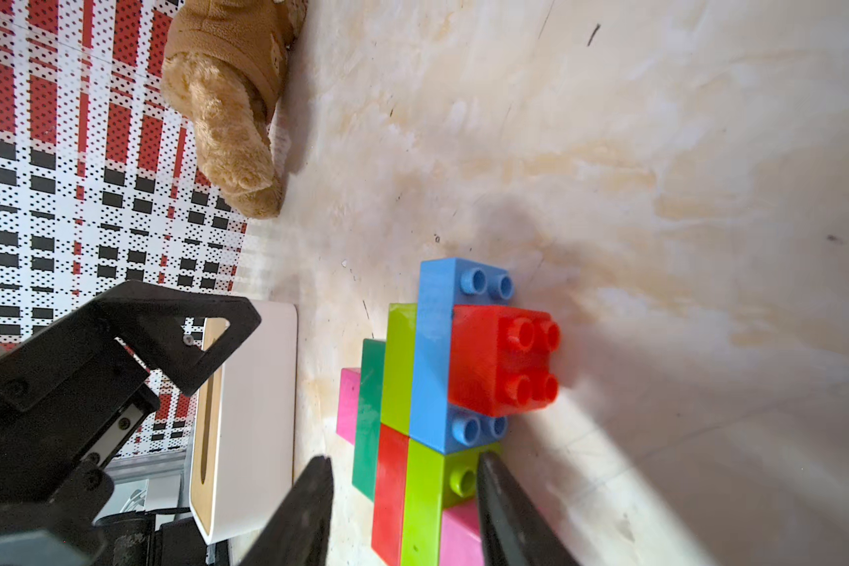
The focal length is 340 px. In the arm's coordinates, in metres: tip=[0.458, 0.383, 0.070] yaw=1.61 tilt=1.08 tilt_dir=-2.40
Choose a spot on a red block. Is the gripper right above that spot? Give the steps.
Red block: at (504, 340)
Going straight down, the gripper lands at: (511, 462)
Gap right in the image ≈ 0.021 m (measured in the arm's xy plane; from this camera angle, the point appears left of the landing spot)
Gap up in the image ≈ 0.038 m
Image right, in the arm's axes = (cos(yaw), sin(yaw)) = (cos(1.61), sin(1.61)) = (-0.039, 0.999)
Image up, in the arm's axes = (-sin(yaw), cos(yaw)) = (-0.999, -0.039)
Move = gap right · image right + gap up · image up = 0.021 · (-0.039, 0.999) + 0.038 · (-0.999, -0.039) = (-0.039, 0.019) m
Goal = tip + move = (0.458, 0.383) + (-0.039, 0.019) = (0.419, 0.402) m
Distance to move = √((-0.039)² + 0.019²) = 0.043 m
Lined up (within 0.02 m)? 0.043 ≥ 0.02, so no
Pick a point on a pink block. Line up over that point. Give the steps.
Pink block: at (348, 398)
Going straight down, the gripper lands at: (511, 462)
Gap right in the image ≈ -0.069 m
Gap up in the image ≈ 0.021 m
Image right, in the arm's axes = (cos(yaw), sin(yaw)) = (cos(1.61), sin(1.61)) = (-0.039, 0.999)
Image up, in the arm's axes = (-sin(yaw), cos(yaw)) = (-0.999, -0.039)
Move = gap right · image right + gap up · image up = -0.069 · (-0.039, 0.999) + 0.021 · (-0.999, -0.039) = (-0.018, -0.070) m
Goal = tip + move = (0.458, 0.383) + (-0.018, -0.070) = (0.440, 0.313) m
Distance to move = √((-0.018)² + (-0.070)²) = 0.072 m
Lined up to begin with (within 0.02 m)? 0.072 ≥ 0.02, so no
